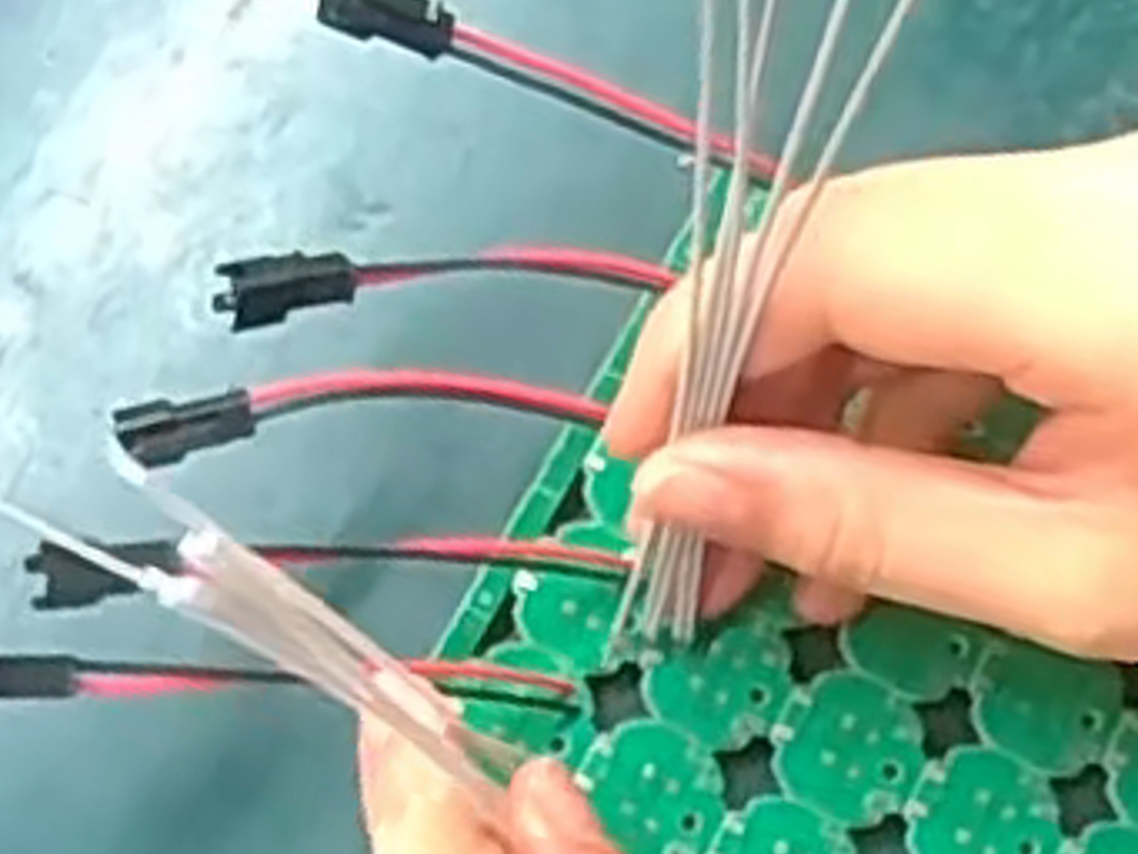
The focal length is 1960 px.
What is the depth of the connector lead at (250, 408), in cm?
27.1
